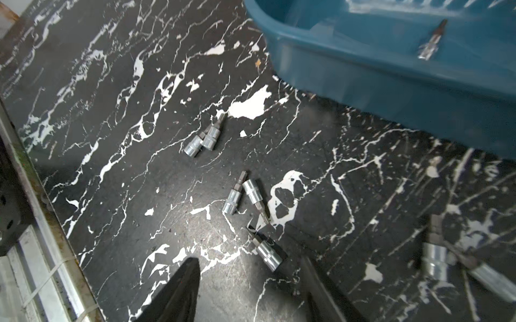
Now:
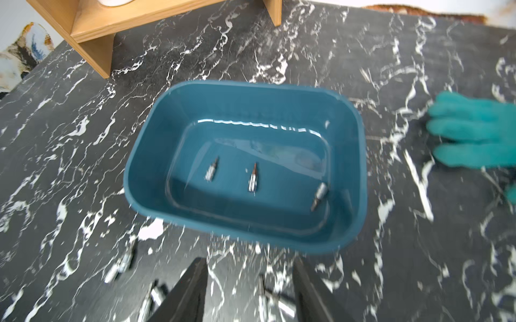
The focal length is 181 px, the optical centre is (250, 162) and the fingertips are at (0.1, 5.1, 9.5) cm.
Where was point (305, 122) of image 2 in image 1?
out of view
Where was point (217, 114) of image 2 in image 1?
out of view
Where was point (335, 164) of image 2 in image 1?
out of view
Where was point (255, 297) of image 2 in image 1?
[415, 241]
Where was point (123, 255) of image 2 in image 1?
[208, 129]
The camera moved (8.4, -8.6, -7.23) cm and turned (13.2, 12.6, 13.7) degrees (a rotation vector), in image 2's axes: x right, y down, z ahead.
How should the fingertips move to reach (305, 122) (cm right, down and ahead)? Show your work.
In image 1: out of view, so can't triangulate
Depth by eye ~ 24.8 cm
Right of the camera ~ 7.7 cm
Down from the camera ~ -5.2 cm
Offset = (right, down, depth) - fingertips = (7.7, -5.2, 24.8) - (0.1, 5.1, 9.5) = (7.6, -10.3, 15.3) cm
Between the fingers? no
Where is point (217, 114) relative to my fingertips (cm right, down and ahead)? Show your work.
In image 1: out of view, so can't triangulate
Depth by eye ~ 27.5 cm
Right of the camera ~ -5.0 cm
Down from the camera ~ -6.9 cm
Offset = (right, down, depth) - fingertips = (-5.0, -6.9, 27.5) - (0.1, 5.1, 9.5) = (-5.1, -12.0, 18.0) cm
Between the fingers? no
